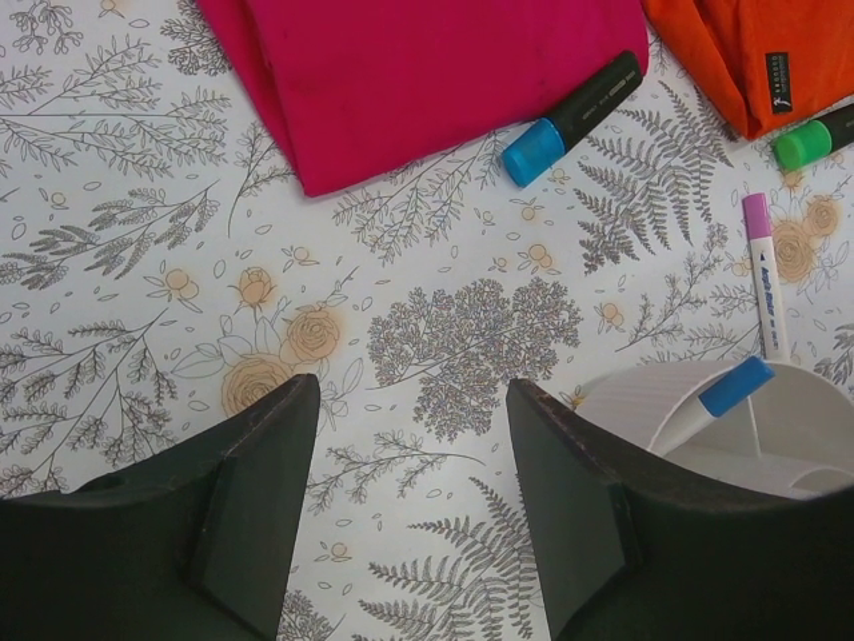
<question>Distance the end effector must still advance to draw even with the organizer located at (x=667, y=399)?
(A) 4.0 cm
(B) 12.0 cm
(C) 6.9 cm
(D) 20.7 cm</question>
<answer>(A)</answer>
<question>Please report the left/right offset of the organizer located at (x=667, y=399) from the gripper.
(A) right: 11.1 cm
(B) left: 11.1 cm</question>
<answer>(A)</answer>
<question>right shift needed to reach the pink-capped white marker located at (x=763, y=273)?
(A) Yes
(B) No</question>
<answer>(A)</answer>
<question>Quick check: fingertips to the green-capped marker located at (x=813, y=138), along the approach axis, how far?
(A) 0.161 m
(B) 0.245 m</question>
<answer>(B)</answer>
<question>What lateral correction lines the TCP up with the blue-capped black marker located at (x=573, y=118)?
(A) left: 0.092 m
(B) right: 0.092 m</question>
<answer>(B)</answer>
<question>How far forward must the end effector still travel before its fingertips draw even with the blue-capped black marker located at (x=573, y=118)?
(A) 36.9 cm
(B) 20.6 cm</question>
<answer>(B)</answer>
